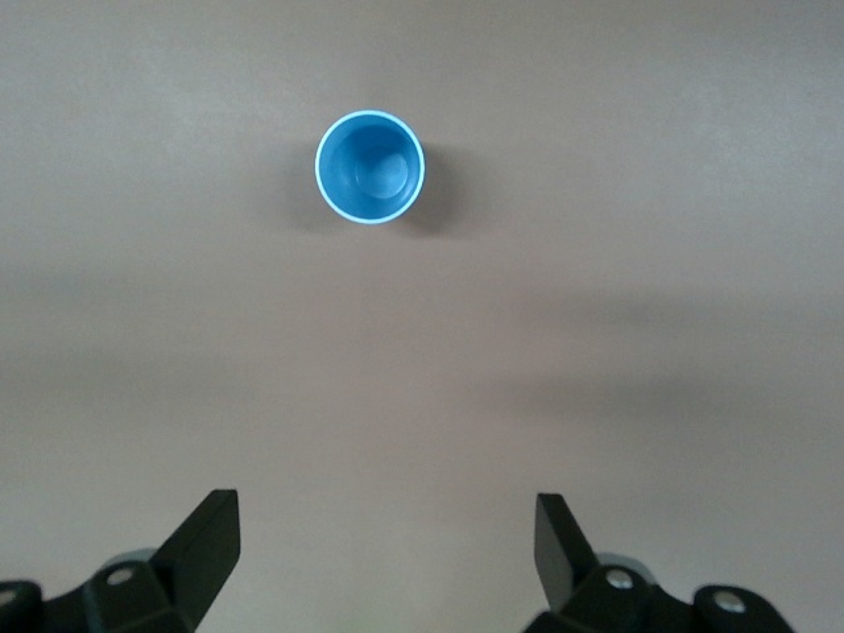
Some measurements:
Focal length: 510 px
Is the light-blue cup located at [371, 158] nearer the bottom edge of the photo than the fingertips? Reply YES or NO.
NO
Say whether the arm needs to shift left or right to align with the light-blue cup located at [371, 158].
Left
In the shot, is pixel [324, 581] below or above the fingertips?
Below
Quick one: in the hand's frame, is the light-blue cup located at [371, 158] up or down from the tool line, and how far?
16.8 centimeters up
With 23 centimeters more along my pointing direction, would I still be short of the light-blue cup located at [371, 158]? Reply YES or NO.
YES
